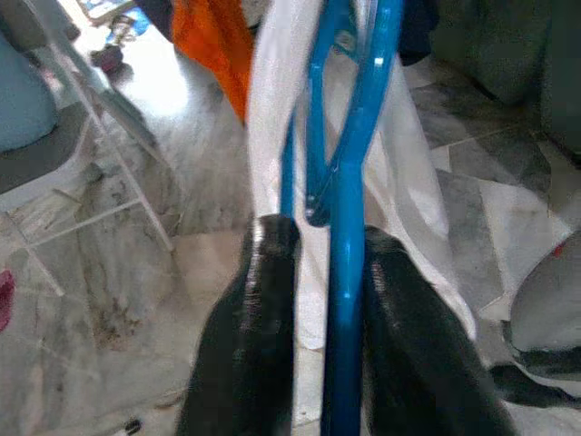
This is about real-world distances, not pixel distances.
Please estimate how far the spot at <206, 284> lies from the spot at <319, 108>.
92.7 cm
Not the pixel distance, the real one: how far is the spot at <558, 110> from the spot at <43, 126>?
129.0 cm
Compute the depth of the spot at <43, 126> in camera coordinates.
98.6 cm
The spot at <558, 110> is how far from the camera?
83.3 cm
